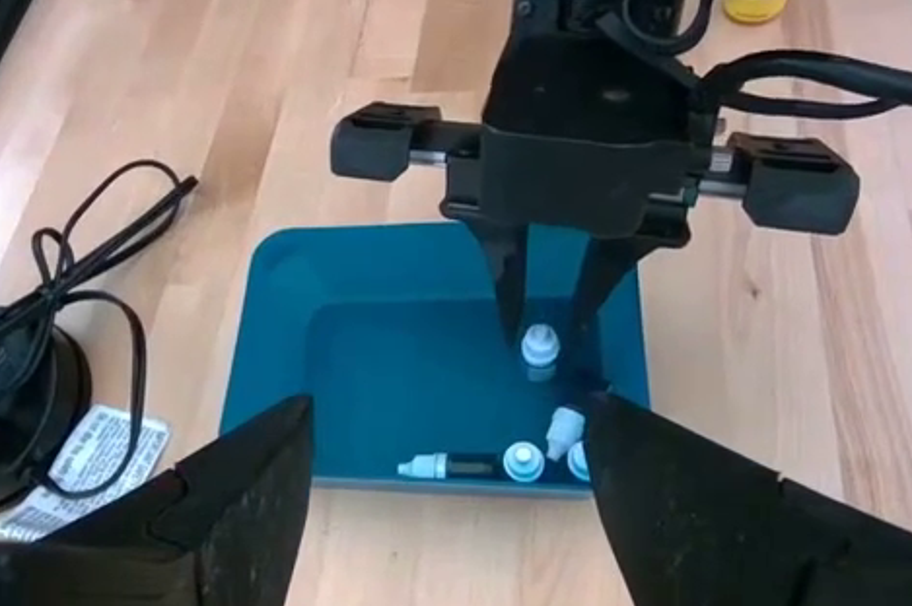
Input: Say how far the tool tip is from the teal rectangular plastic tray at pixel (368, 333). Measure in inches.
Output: The distance separating the teal rectangular plastic tray from the fingertips is 10.0 inches.
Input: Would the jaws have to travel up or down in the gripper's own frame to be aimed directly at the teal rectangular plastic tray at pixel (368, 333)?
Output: In the tool frame, pointing straight at the teal rectangular plastic tray at pixel (368, 333) requires the gripper to move down.
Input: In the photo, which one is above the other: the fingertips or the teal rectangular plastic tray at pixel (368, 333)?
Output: In the photo, the teal rectangular plastic tray at pixel (368, 333) is above the fingertips.
